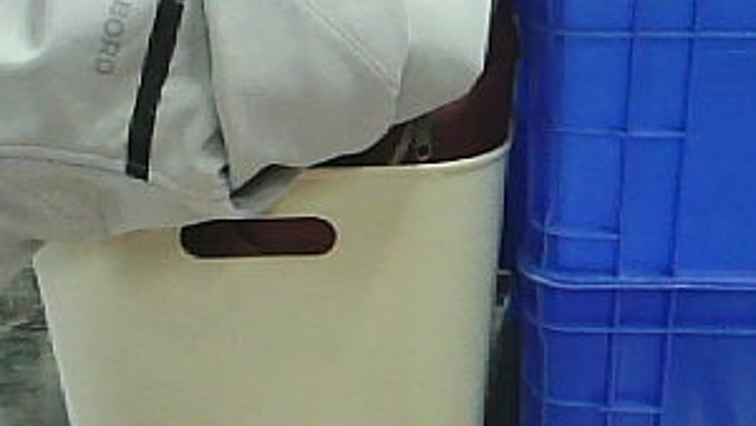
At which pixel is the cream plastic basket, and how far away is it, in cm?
(349, 389), 66.3 cm
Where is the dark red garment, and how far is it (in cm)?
(480, 124), 63.9 cm
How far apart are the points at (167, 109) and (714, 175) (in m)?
0.275
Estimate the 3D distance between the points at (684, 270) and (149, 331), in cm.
27.6
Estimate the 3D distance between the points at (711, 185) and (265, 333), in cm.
24.0
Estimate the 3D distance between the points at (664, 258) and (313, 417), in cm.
20.4
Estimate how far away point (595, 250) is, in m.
0.642
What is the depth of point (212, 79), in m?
0.491
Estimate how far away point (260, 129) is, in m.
0.505
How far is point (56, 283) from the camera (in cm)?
63.2
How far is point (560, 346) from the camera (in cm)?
67.3
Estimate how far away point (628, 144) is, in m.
0.613
